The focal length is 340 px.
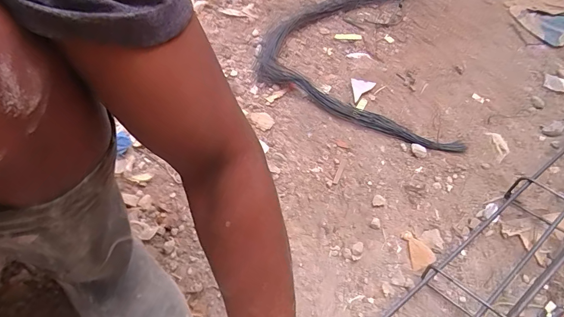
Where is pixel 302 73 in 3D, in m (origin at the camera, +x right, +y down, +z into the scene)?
(0.044, -0.178, 0.707)

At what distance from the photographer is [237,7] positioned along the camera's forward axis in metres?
0.792

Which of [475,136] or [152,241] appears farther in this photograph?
[475,136]

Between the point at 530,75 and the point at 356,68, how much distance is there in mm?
334

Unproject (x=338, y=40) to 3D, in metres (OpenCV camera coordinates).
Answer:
(0.123, -0.254, 0.725)

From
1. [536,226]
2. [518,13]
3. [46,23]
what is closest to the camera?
[46,23]

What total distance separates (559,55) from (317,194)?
1.838 ft

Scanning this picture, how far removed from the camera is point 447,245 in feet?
1.694

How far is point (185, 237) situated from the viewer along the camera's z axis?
53.7cm

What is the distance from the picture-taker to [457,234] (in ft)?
1.733

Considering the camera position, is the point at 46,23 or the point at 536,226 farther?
the point at 536,226

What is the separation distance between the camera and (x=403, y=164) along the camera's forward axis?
59.0cm

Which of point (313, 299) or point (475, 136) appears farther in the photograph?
point (475, 136)

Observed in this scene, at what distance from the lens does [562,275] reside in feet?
1.584

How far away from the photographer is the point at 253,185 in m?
0.266

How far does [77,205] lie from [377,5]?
73.6 centimetres

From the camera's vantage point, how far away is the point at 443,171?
22.72 inches

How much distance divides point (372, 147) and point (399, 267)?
0.687 ft

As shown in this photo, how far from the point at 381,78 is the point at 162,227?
0.490 m

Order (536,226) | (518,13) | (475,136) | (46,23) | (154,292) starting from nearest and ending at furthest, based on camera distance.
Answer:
(46,23) < (154,292) < (536,226) < (475,136) < (518,13)

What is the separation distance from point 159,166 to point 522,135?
2.130 feet

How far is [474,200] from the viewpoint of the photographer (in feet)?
1.804

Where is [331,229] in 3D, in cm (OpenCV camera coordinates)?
(8.0, 11.4, 54.9)
